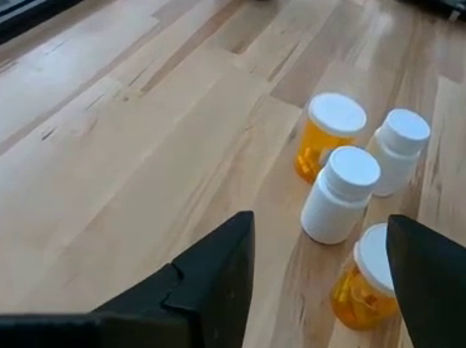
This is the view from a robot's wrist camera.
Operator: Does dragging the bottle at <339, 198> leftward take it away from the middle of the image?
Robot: no
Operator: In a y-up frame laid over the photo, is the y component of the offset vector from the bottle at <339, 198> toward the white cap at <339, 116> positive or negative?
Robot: positive
